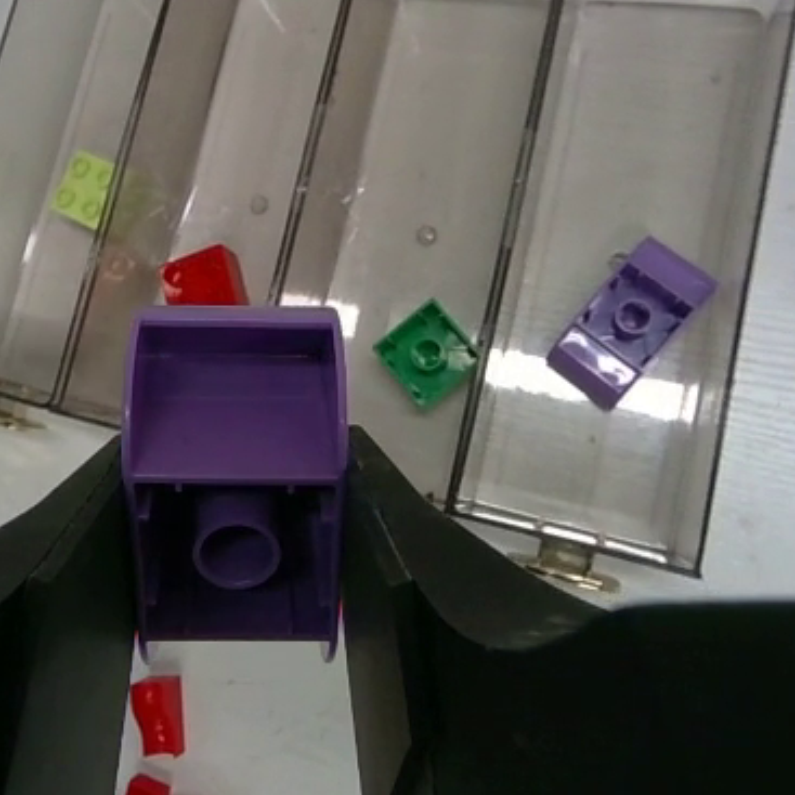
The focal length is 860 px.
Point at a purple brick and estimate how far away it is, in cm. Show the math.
Position in the image: (607, 347)
Endpoints: (575, 385), (684, 259)
Size in pixels = sqrt((684 - 575)^2 + (385 - 259)^2) = 167 px
True size ≈ 6.1 cm
Distance = focal length * true size / size in pixels = 860 * 6.1 / 167 = 31.4 cm
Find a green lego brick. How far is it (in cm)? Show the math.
Position in the image: (425, 352)
Endpoints: (402, 320), (456, 388)
Size in pixels = sqrt((456 - 402)^2 + (388 - 320)^2) = 87 px
True size ≈ 3.5 cm
Distance = focal length * true size / size in pixels = 860 * 3.5 / 87 = 34.6 cm
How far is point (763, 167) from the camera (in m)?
0.284
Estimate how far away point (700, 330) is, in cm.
32.9
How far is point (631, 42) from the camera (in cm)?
35.5
